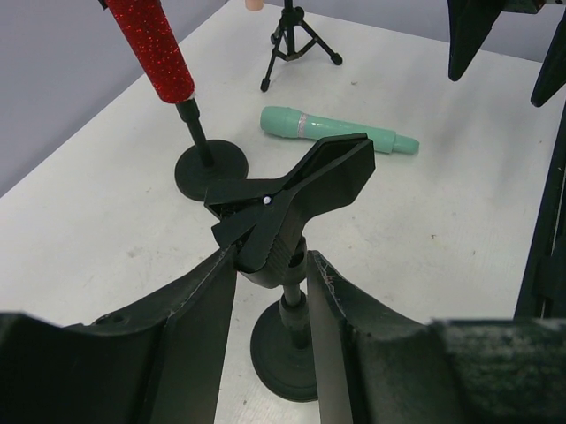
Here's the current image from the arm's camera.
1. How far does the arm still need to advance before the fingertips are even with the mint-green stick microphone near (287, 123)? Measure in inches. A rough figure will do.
14
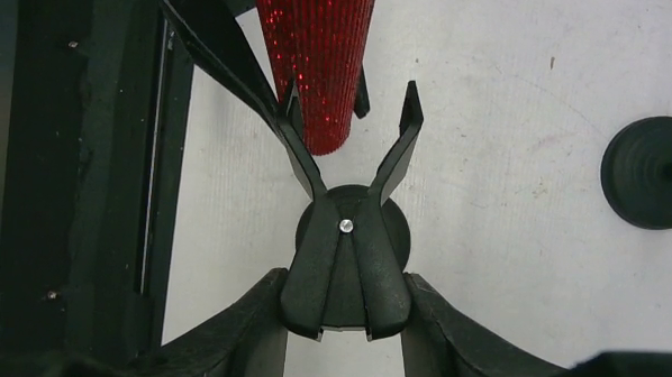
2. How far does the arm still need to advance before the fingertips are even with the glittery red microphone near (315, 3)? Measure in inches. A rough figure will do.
2
